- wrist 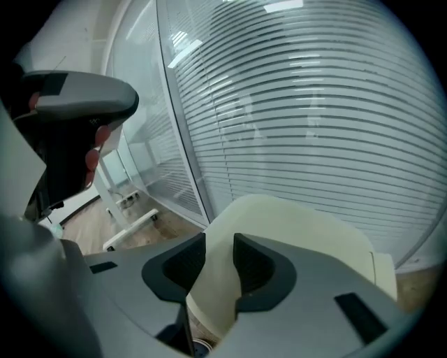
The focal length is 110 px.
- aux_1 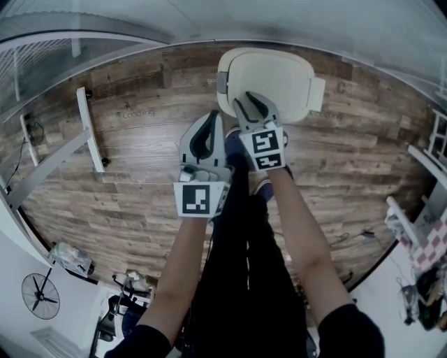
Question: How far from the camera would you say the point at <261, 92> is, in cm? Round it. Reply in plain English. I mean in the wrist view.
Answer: The point at <261, 92> has a depth from the camera of 19cm.

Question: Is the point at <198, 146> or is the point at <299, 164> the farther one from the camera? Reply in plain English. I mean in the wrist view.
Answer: Comparing the point at <198, 146> with the point at <299, 164>, the object at greater depth is the point at <198, 146>.

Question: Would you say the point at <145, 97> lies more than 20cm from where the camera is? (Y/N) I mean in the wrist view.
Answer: Y.

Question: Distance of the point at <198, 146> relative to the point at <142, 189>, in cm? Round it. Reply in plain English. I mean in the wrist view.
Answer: The real-world distance between the point at <142, 189> and the point at <198, 146> is approximately 151cm.

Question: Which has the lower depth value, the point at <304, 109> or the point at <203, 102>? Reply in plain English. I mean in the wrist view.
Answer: Between the point at <203, 102> and the point at <304, 109>, the nearer to the camera turns out to be the point at <304, 109>.

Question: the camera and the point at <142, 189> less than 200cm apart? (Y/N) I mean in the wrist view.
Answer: Y.

